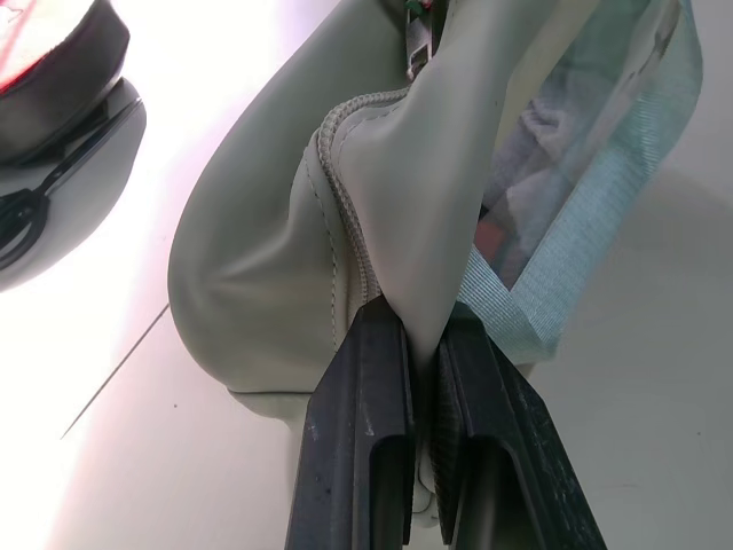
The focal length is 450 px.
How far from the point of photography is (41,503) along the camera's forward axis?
8.13 inches

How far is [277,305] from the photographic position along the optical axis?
4.39 inches

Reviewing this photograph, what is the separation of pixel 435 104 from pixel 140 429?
8.30 inches

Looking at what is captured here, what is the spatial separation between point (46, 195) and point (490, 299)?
334 mm

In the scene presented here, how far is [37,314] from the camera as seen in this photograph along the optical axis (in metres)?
0.26

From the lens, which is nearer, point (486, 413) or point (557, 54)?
point (486, 413)

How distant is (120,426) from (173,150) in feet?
0.62

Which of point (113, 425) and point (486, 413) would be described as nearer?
point (486, 413)

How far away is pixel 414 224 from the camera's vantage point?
0.252 ft

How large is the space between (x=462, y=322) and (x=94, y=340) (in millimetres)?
241

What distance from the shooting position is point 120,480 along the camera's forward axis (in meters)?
0.21

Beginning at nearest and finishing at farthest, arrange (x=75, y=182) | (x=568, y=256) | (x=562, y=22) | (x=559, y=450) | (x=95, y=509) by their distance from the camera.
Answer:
(x=559, y=450) < (x=562, y=22) < (x=568, y=256) < (x=95, y=509) < (x=75, y=182)

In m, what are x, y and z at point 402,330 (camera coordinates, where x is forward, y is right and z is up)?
(0.076, 0.006, -0.009)

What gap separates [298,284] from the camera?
0.11m

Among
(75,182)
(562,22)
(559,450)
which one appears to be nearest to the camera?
(559,450)

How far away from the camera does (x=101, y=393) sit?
0.23 meters

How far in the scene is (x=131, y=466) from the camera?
209 millimetres

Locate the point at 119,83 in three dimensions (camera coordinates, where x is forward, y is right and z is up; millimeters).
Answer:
(363, -201, 158)

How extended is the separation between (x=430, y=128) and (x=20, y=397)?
26.5 centimetres

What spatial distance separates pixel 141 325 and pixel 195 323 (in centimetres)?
15.5

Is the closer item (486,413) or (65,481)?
(486,413)

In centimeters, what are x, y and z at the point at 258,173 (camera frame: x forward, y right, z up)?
(11.7, -2.8, 2.7)

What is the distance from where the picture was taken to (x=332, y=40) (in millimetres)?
141
